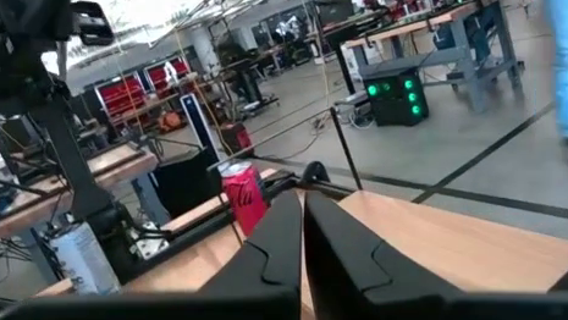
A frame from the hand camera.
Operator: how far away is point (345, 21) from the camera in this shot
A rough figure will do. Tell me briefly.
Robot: Estimated at 14 ft.
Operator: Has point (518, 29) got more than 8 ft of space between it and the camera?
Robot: yes
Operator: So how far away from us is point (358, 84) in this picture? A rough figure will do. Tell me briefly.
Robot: About 14 ft.
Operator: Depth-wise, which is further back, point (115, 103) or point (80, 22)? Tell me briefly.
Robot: Point (115, 103) is the more distant one.
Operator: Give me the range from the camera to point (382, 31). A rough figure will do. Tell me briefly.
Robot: 12 ft from the camera.
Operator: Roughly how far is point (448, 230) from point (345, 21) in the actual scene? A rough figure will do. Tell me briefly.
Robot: They're about 13 ft apart.
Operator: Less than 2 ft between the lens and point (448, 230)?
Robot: yes
